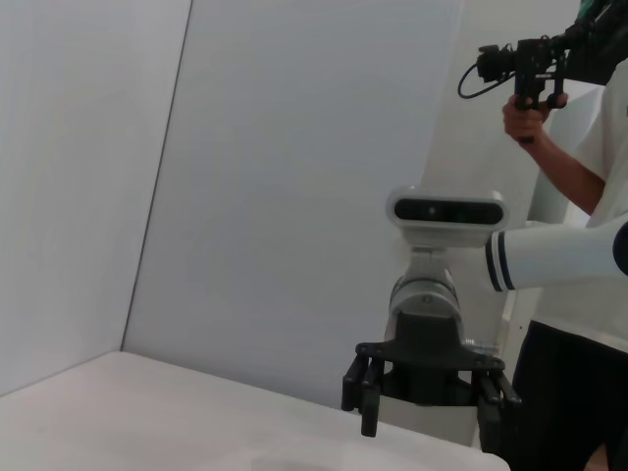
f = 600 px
50 inches: is the spot at <199, 150> farther than that from the camera?
no
By what amount is the spot at <480, 296> deeper than the spot at <198, 387>? (in inches) A rough figure will do. Number only.
34
distance camera the spot at <154, 113>
(in inches) A rough figure will do. Number only.
33
In this image, is the spot at <246, 204> over 10 inches away from the camera?
yes
Find the real distance, not the image one, between the spot at <480, 296> and the spot at <193, 104>. (in inches) A rough figure will do. Number only.
43
I want to know how far the spot at <125, 340> is from the camera. (in inches) A rough figure will do. Number only.
35
How far away from the viewer does the spot at <193, 104> sit? (in inches) A rough figure will do. Number only.
35
